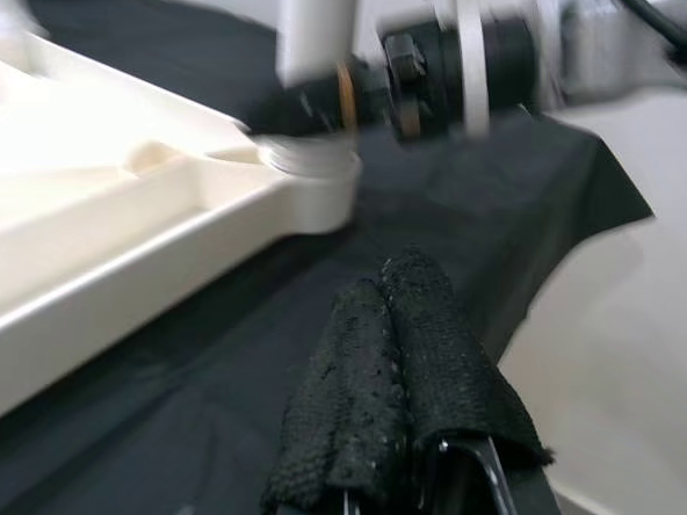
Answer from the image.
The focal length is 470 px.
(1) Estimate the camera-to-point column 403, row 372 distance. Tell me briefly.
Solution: From the lens, point column 403, row 372 is about 6.5cm away.
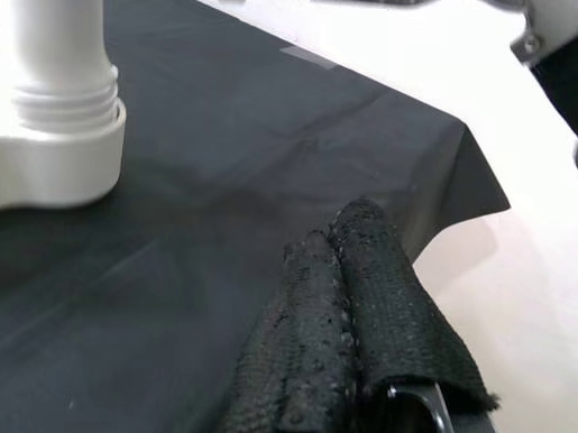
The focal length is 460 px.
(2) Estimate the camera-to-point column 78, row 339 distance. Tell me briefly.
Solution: From the lens, point column 78, row 339 is about 17.2cm away.
